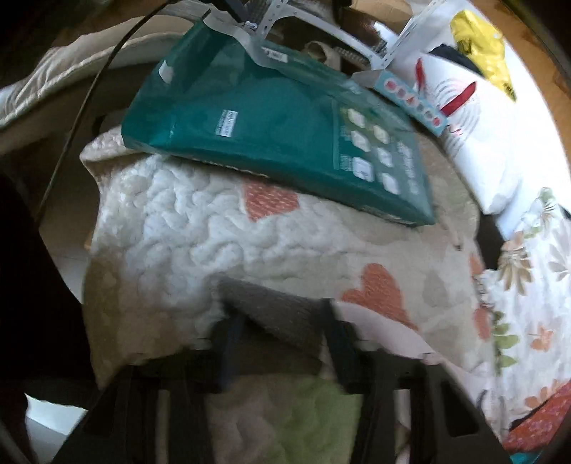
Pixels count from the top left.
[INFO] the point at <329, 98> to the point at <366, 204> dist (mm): 116
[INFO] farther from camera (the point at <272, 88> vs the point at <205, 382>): point at <272, 88>
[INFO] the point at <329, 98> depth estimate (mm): 184
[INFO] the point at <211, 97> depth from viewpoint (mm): 138
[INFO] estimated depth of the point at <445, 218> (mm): 341
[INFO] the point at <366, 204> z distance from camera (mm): 195
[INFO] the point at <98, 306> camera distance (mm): 80
